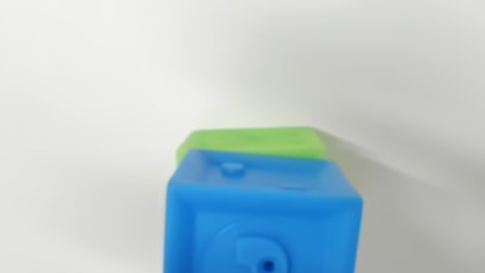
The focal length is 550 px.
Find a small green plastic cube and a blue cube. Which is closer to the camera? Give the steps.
Small green plastic cube: at (295, 141), depth ≈ 21.5 cm
Blue cube: at (262, 233), depth ≈ 15.1 cm
Compare the depths: 15.1 < 21.5
Closer to the camera: blue cube
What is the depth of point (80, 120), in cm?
24.3
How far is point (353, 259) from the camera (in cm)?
15.3
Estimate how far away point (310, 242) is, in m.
0.152
